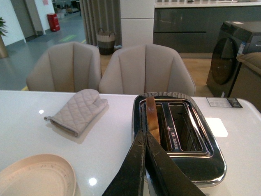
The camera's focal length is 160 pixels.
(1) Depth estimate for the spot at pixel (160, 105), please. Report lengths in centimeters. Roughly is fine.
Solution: approx. 40 centimeters
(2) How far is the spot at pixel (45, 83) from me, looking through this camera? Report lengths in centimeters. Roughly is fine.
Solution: approx. 99 centimeters
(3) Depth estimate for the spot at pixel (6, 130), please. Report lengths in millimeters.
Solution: approx. 601 millimeters
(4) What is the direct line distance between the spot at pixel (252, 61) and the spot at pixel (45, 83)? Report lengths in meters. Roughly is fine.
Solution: approx. 1.61 meters
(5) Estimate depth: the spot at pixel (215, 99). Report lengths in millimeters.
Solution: approx. 751 millimeters
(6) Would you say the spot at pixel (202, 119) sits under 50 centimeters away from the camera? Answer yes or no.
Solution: yes
